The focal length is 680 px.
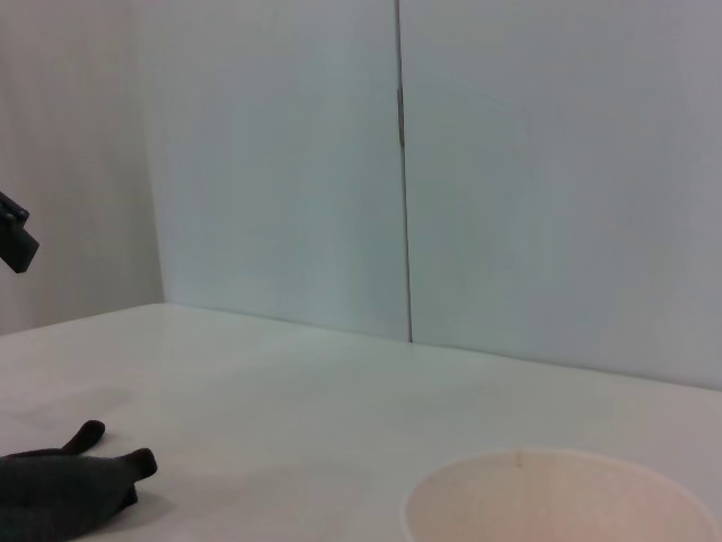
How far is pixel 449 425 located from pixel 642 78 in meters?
0.257

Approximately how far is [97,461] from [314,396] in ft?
0.625

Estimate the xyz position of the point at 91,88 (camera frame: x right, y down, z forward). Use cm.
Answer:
(-44.0, -29.3, 109.7)

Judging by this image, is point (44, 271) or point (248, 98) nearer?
point (248, 98)

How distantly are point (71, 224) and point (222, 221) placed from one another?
21.39 inches

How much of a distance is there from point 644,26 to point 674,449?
0.264 metres

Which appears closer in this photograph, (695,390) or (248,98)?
(695,390)

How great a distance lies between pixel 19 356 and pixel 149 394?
21.0cm

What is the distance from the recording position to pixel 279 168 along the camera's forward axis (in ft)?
2.242

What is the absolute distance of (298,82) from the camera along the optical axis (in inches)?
25.48

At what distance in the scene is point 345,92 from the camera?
0.612 meters

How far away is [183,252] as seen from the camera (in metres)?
0.811

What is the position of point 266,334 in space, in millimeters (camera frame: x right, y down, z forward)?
(-101, 62, 678)

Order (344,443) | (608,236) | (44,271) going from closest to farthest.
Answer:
1. (344,443)
2. (608,236)
3. (44,271)

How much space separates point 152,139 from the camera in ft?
2.679

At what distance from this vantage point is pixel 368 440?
1.339 feet

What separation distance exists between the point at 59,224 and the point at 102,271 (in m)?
0.120

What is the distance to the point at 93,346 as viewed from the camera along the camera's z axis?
67.2cm

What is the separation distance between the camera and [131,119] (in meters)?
1.070

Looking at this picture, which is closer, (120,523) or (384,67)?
(120,523)

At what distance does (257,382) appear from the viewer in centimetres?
52.9

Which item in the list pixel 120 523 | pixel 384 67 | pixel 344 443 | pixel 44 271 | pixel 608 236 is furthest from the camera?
pixel 44 271

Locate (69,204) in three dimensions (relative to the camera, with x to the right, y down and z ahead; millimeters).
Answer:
(-507, -115, 1168)
